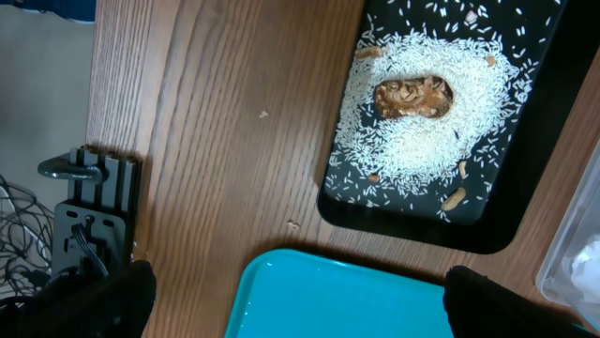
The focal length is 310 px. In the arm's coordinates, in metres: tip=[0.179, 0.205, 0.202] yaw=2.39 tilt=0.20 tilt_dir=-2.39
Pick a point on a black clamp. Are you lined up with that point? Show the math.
Black clamp: pixel (89, 201)
Going straight down, the gripper lands at: (297, 149)
Offset right in the image ≈ -0.203 m
Offset up in the image ≈ -0.050 m
Image right, in the arm's axes = (cos(yaw), sin(yaw)) = (cos(2.39), sin(2.39)) = (-0.731, 0.683)
Image up, in the arm's axes = (-sin(yaw), cos(yaw)) = (-0.683, -0.731)
Move = offset right × image right + offset up × image up = -0.203 × (-0.731, 0.683) + (-0.050) × (-0.683, -0.731) = (0.183, -0.102) m
Target = tip + move = (0.179, 0.205) + (0.183, -0.102) = (0.362, 0.103) m
Length of the move = √(0.183² + (-0.102)²) = 0.210 m
Lined up (within 0.02 m)? 0.210 ≥ 0.02, so no
